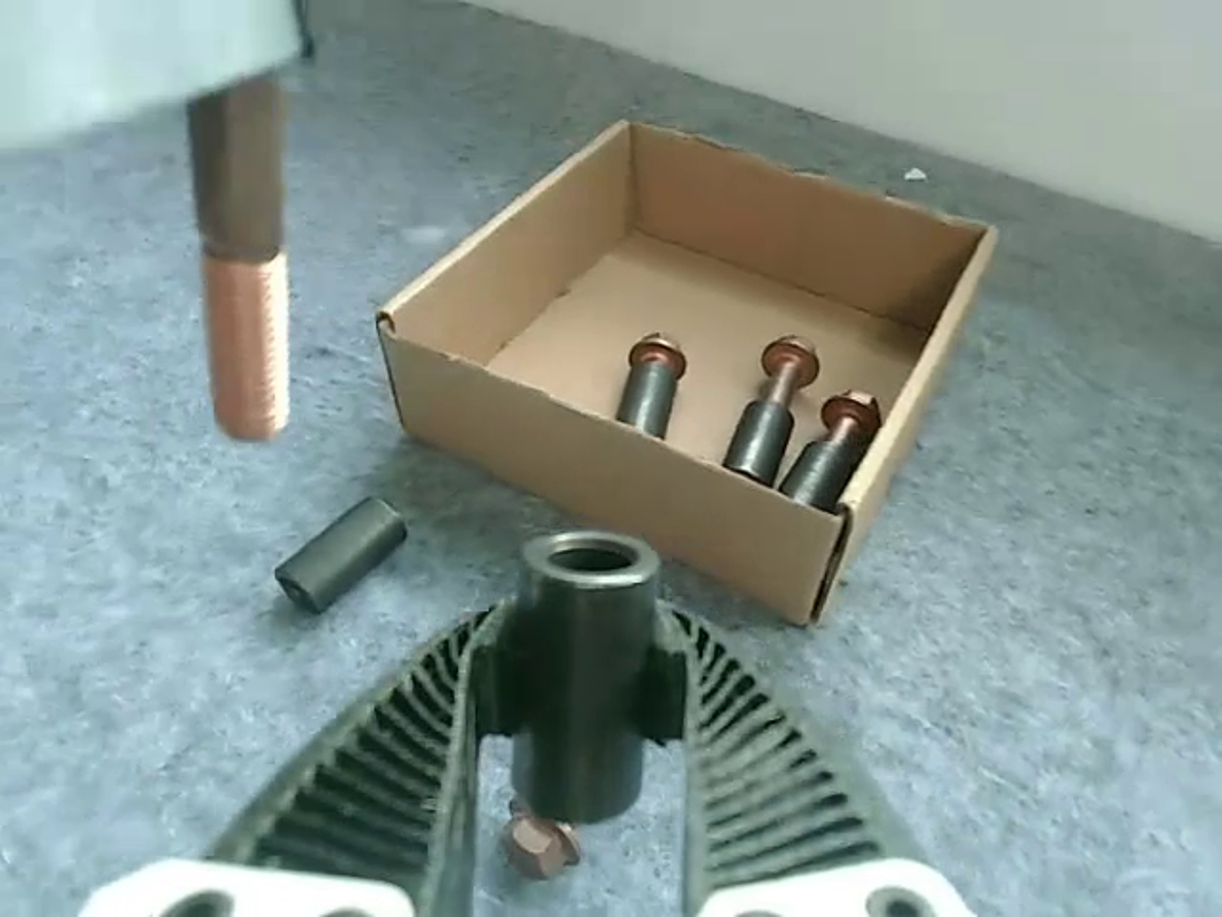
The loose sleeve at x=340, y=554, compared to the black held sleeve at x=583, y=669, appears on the left side in the image.
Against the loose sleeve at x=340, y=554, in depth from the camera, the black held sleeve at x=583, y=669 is closer.
